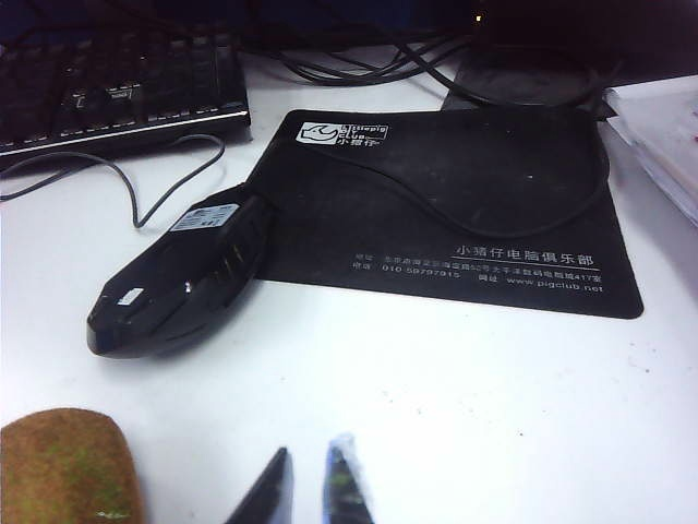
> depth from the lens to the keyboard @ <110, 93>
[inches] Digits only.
15.7
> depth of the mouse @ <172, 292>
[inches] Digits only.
8.7
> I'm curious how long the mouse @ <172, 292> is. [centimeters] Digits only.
11.1
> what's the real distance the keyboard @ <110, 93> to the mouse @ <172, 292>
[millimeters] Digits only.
259
